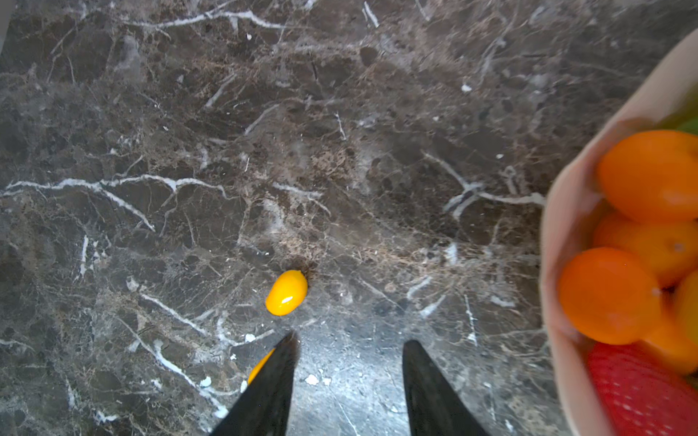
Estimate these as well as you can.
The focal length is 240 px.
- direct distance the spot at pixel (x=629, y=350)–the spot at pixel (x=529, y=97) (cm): 15.9
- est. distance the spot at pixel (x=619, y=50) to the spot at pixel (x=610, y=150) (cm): 11.0
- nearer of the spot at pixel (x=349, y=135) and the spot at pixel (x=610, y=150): spot at pixel (x=610, y=150)
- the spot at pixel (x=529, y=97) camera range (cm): 18.4
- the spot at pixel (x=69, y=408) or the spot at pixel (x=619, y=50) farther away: spot at pixel (x=69, y=408)
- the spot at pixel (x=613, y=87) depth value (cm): 17.3
